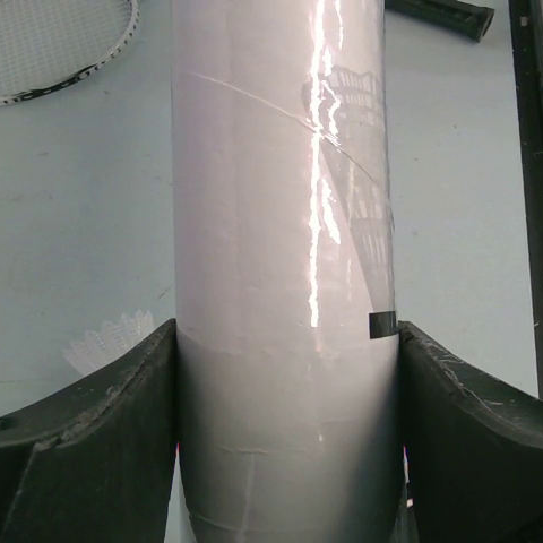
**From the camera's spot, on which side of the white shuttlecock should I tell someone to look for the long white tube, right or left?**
Right

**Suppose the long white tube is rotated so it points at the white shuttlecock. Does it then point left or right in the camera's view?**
Left

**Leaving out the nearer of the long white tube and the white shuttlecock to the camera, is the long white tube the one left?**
No

